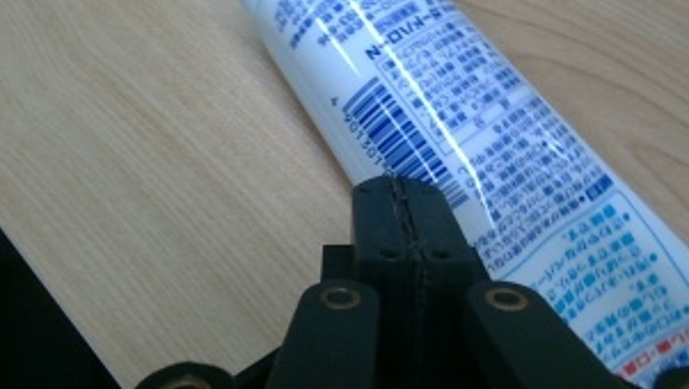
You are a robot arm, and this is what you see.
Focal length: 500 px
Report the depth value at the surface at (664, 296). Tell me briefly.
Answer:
The surface at (664, 296) sits about 0.104m away.
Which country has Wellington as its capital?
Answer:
New Zealand
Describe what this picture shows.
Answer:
A white tube-shaped package printed with blue text and a barcode lies on a pale wood-grain surface. A black gripper with closed jaws reaches in from the bottom edge, in front of the package. A dark area fills the lower left corner.
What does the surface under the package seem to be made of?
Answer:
Wood or wood-look laminate
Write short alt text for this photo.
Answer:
Black gripper over a white printed package
